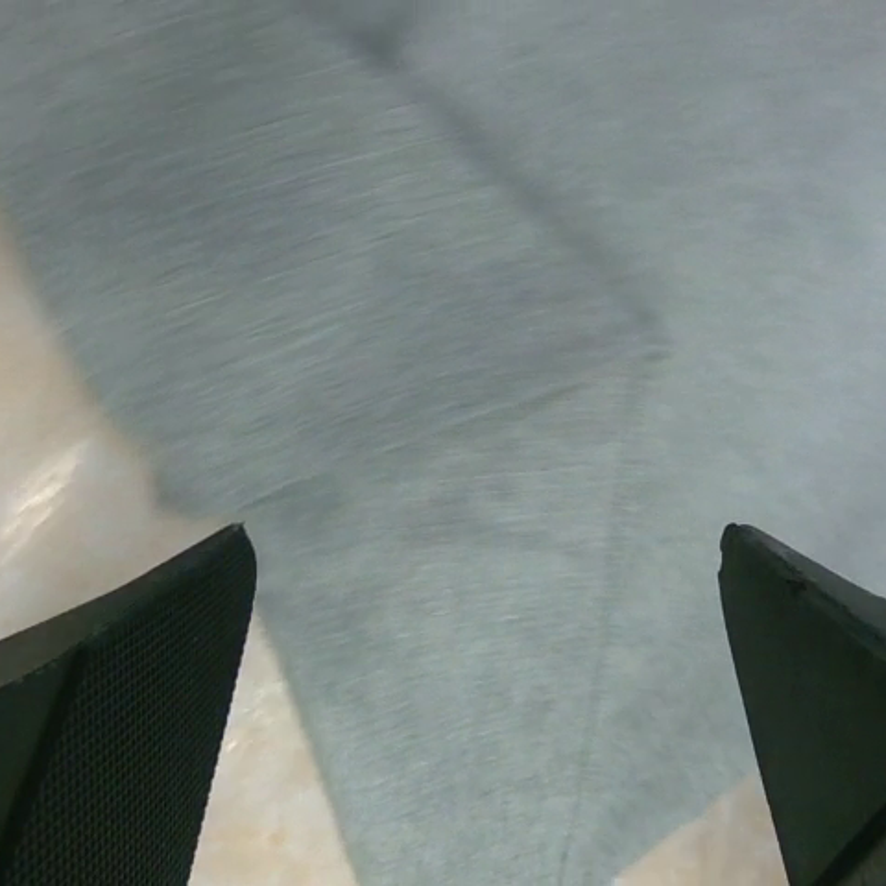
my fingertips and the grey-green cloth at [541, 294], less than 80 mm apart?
no

